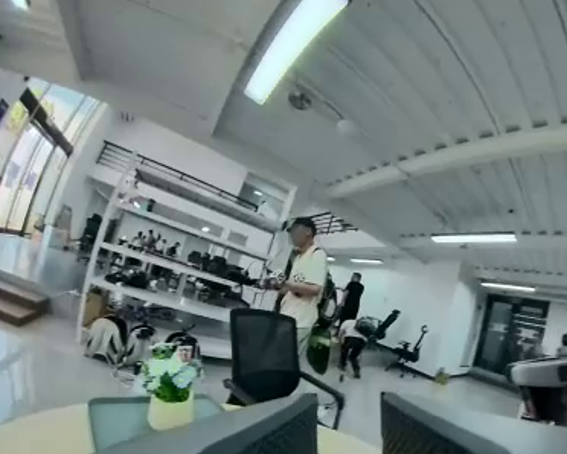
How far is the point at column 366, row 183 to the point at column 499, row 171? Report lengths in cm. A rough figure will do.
160 cm
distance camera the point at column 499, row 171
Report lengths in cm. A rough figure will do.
173 cm
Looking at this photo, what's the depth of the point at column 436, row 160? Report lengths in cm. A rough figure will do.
198 cm
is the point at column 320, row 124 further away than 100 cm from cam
yes
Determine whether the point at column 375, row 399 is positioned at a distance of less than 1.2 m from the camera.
no
